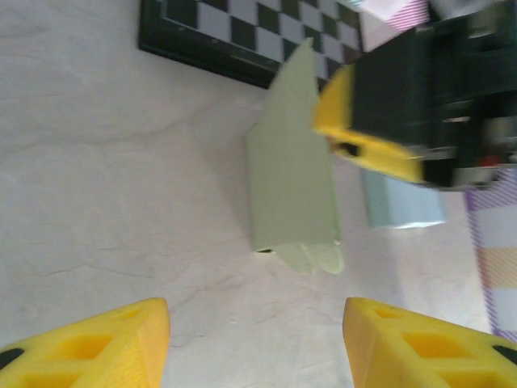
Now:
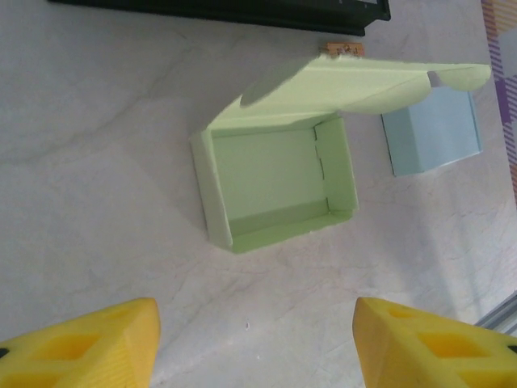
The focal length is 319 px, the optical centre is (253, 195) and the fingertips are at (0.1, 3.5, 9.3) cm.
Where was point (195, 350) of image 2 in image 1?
[186, 328]
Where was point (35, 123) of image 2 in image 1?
[108, 120]
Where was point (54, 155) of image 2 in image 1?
[115, 145]
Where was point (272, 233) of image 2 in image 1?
[265, 242]
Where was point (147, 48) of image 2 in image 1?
[194, 90]
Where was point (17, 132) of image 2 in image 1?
[95, 123]
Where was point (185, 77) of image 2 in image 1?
[217, 114]
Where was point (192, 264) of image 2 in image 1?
[197, 253]
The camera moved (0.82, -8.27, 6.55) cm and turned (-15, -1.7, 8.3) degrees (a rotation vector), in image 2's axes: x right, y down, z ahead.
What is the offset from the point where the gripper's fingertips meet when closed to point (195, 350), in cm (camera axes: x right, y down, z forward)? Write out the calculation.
Same point in image 1: (186, 328)
Lens distortion: small
Corrected for the turn = (186, 328) rotated by (15, 1.7, -8.3) degrees = (213, 244)
Disparity in y = 244 - 350 = -106 px
Pixels from centre = 244 - 195 = 49 px
Depth = (focal length * move down - pixels from centre * move ahead) / disparity = (319 * (-8.27) - 49 * 6.55) / (-106) = (-2638.13 - 320.95) / (-106) = -2959.08 / (-106) = 27.9 cm
Right of the camera ≈ -5.2 cm
Down from the camera ≈ 13.7 cm
Offset = (right, down, depth) - fingertips = (-5.2, 13.7, 27.9) - (0.1, 3.5, 9.3) = (-5.3, 10.2, 18.6) cm
Between the fingers? no
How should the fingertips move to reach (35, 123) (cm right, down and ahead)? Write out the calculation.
Same point in image 1: (108, 120)
Lens distortion: small
Corrected for the turn = (108, 120) rotated by (15, 1.7, -8.3) degrees = (90, 50)
Disparity in y = 50 - 123 = -73 px
Pixels from centre = 50 - 195 = -145 px
Depth = (focal length * move down - pixels from centre * move ahead) / disparity = (319 * (-8.27) - (-145) * 6.55) / (-73) = (-2638.13 - (-949.75)) / (-73) = -1688.38 / (-73) = 23.1 cm
Right of the camera ≈ -16.1 cm
Down from the camera ≈ -5.3 cm
Offset = (right, down, depth) - fingertips = (-16.1, -5.3, 23.1) - (0.1, 3.5, 9.3) = (-16.2, -8.8, 13.8) cm
Between the fingers? no
